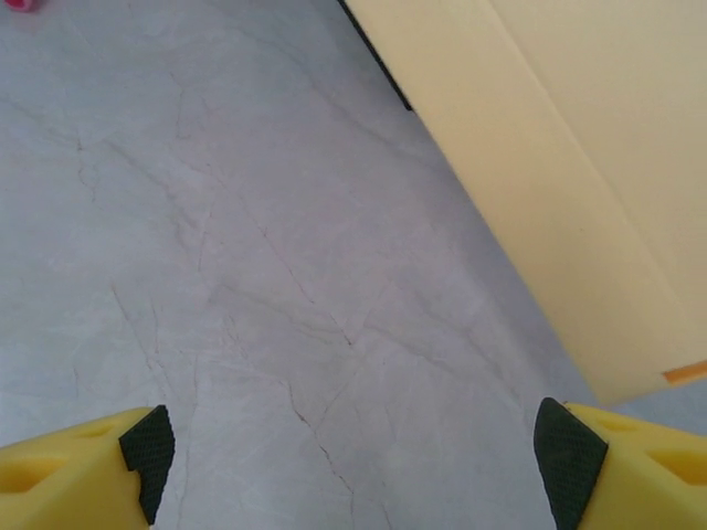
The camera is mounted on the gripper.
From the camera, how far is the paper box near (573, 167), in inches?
Approx. 4.3 inches

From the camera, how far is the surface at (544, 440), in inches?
Approx. 3.6 inches

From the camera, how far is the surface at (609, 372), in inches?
Approx. 4.6 inches

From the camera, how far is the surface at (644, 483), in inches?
Approx. 2.4 inches

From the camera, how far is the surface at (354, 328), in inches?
Approx. 10.8 inches

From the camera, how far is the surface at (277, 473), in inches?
Approx. 8.7 inches

